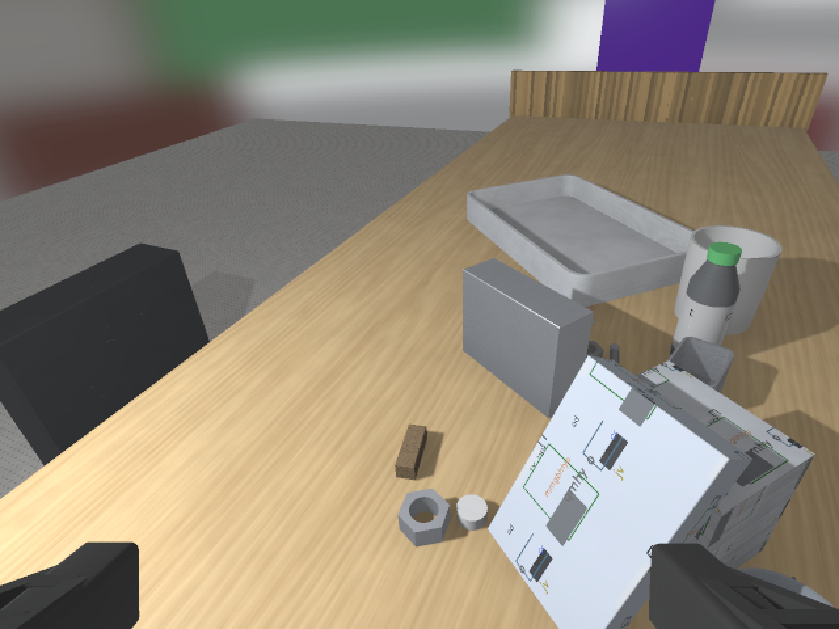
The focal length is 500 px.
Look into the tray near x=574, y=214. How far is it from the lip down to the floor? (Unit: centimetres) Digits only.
4.3
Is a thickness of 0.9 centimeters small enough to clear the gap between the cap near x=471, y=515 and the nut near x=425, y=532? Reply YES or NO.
NO
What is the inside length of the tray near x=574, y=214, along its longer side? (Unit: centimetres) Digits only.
37.1
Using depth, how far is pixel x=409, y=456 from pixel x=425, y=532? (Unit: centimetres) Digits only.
7.9
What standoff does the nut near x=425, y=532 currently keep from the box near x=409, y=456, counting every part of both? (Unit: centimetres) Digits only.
2.7
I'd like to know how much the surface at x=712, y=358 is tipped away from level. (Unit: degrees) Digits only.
90
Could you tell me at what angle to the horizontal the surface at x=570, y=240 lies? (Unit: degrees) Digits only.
0
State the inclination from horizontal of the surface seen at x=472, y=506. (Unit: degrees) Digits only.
0
